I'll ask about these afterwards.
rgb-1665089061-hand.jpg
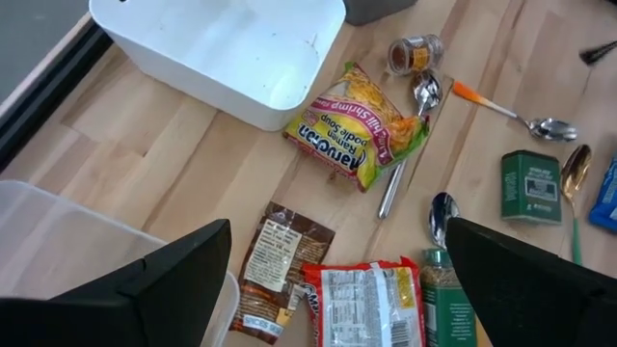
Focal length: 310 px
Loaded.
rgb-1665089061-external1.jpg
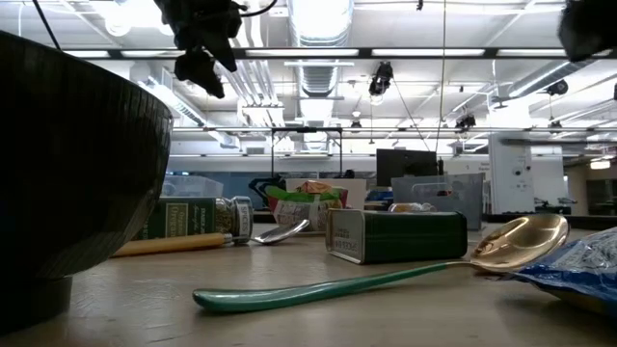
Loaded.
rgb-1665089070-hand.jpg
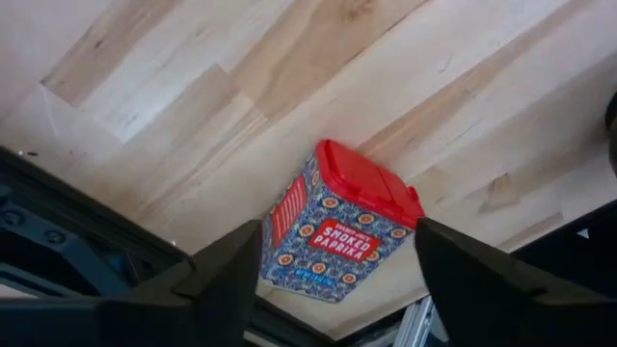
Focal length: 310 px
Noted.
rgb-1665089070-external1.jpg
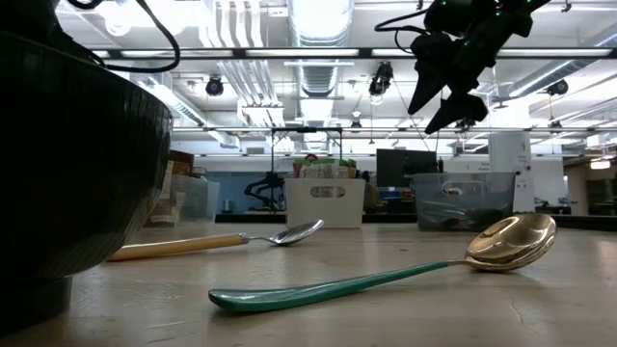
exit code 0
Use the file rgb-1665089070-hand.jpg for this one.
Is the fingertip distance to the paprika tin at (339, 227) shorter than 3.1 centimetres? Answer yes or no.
No
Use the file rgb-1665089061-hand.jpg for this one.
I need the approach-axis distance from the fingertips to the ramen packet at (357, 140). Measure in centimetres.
19.3
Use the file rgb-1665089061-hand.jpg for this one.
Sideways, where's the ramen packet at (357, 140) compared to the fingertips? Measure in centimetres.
3.2 right
